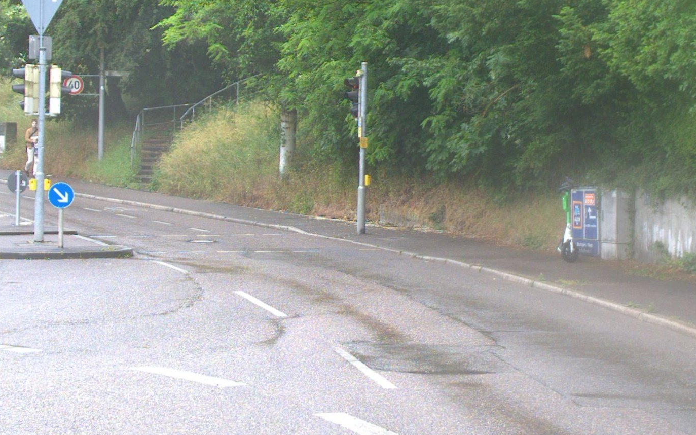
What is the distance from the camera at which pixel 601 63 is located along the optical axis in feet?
81.1

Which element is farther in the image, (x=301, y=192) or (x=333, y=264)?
(x=301, y=192)

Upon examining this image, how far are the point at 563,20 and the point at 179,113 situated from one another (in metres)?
30.9

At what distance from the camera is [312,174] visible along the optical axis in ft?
135

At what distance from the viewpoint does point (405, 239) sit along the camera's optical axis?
106 ft

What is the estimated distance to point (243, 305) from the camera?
1997 cm

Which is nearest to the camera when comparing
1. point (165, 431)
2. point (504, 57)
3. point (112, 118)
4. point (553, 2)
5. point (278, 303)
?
point (165, 431)

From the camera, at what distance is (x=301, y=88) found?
4010 cm

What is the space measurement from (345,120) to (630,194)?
478 inches

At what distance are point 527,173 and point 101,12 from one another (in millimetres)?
22249

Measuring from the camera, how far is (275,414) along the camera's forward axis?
11426 millimetres

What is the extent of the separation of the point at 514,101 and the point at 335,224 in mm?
6329

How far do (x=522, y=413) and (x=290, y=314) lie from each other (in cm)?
731

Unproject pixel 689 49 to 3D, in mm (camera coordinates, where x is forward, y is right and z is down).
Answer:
(21835, 4279, -2095)

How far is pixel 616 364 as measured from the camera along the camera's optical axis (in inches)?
585

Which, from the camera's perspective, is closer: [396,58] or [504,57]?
[504,57]

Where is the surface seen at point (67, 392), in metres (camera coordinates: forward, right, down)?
(12.61, -2.04, 1.27)

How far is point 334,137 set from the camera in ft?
127

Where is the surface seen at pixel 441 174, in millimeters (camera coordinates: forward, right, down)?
(36197, 1946, -900)

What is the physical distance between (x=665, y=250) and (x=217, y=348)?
11.9m

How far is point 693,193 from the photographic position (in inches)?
980

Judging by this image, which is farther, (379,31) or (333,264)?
(379,31)

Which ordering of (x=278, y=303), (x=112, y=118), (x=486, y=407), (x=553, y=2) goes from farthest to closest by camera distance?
1. (x=112, y=118)
2. (x=553, y=2)
3. (x=278, y=303)
4. (x=486, y=407)
